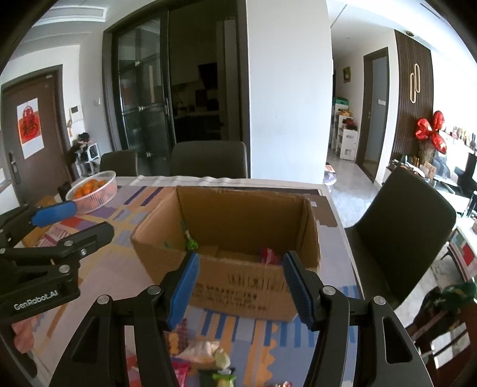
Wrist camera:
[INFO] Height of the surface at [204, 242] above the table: 24 millimetres
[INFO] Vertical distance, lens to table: 294 millimetres
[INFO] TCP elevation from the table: 193 millimetres
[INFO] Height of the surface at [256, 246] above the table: 33 millimetres
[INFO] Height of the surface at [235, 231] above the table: 66 millimetres
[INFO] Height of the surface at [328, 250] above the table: 0 millimetres
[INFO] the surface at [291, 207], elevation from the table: 129 millimetres
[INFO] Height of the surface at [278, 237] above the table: 63 millimetres
